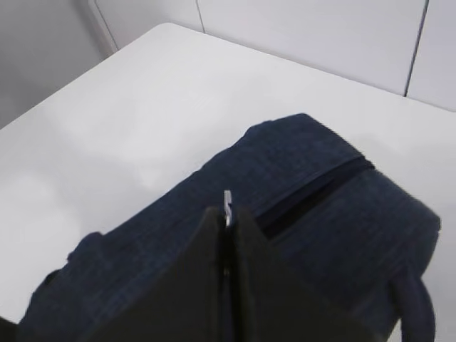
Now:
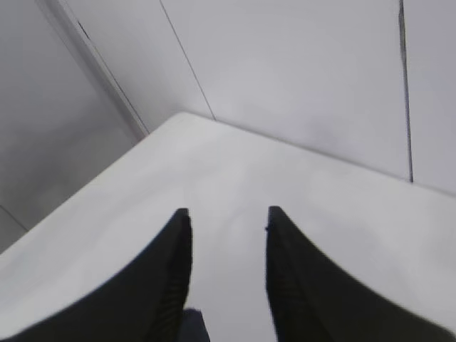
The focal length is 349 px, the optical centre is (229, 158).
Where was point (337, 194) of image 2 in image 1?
[336, 106]
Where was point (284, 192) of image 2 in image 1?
[284, 102]
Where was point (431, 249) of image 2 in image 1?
[421, 150]
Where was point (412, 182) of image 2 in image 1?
[405, 97]
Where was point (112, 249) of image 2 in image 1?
[106, 150]
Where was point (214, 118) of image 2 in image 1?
[203, 31]
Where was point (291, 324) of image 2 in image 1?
on the gripper
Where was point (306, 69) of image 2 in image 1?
out of view
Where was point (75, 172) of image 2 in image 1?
[35, 82]
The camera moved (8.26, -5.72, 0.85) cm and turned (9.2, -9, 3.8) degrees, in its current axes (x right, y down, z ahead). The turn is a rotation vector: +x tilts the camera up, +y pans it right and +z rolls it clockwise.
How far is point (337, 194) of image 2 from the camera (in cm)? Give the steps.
In image 1: (336, 106)
Lens distortion: small
Without the rotation = (336, 106) rotated by (-9.2, 9, -3.8) degrees = (396, 152)
Parallax in x = 396 - 337 = 59 px
Pixels from centre = 396 - 229 = 167 px
Depth = (focal length * move right - pixels from centre * move ahead) / parallax = (349 * 8.26 - 167 * 0.85) / 59 = (2882.74 - 141.95) / 59 = 2740.79 / 59 = 46.5 cm
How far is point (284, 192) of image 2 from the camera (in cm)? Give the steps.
In image 1: (284, 102)
Lens distortion: small
Without the rotation = (284, 102) rotated by (-9.2, 9, -3.8) degrees = (339, 152)
Parallax in x = 339 - 284 = 55 px
Pixels from centre = 339 - 229 = 110 px
Depth = (focal length * move right - pixels from centre * move ahead) / parallax = (349 * 8.26 - 110 * 0.85) / 55 = (2882.74 - 93.5) / 55 = 2789.24 / 55 = 50.7 cm
